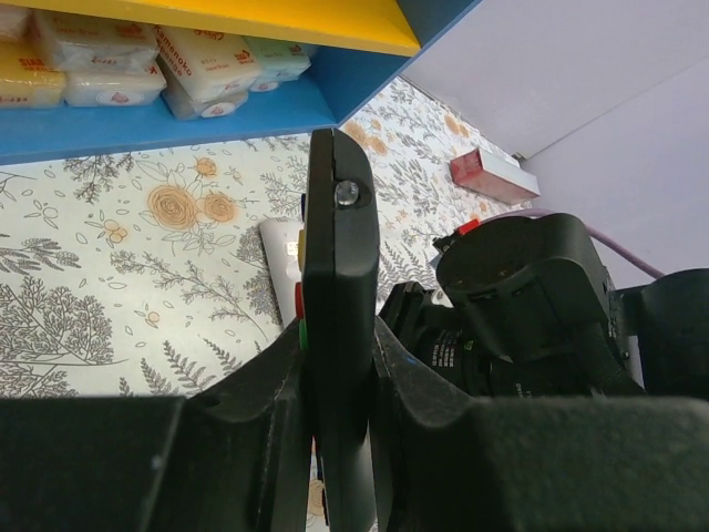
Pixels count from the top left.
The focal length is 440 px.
**Question:** The spot at pixel x=250, y=296 or the spot at pixel x=366, y=119, farther from camera?
**Answer:** spot at pixel x=366, y=119

**Question:** Please tell me the depth of the spot at pixel x=289, y=379 as seen from the camera. In m, please.
**Answer:** 0.087

**Question:** How far away does the spot at pixel x=494, y=195 sit from the point where this was shot? In m, please.
**Answer:** 0.759

**Question:** I'd like the distance from the camera to the spot at pixel x=502, y=274. In m, please.
**Answer:** 0.196

